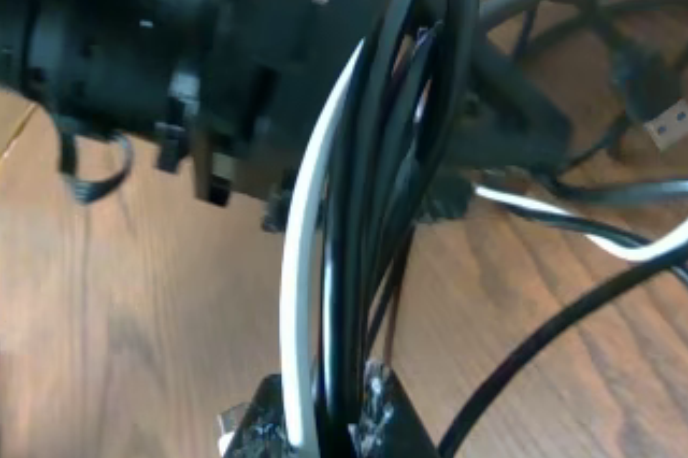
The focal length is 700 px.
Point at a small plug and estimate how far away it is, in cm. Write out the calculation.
Position in the image: (643, 76)
Edge pixels: (624, 106), (678, 79)
Span in pixels = √((678 - 624)² + (106 - 79)²) = 60 px
Physical span ≈ 2.1 cm
Distance from the camera = focal length × physical span / span in pixels = 700 × 2.1 / 60 = 24.5 cm
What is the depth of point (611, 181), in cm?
25.2
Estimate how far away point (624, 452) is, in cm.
20.8
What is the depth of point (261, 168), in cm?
18.9
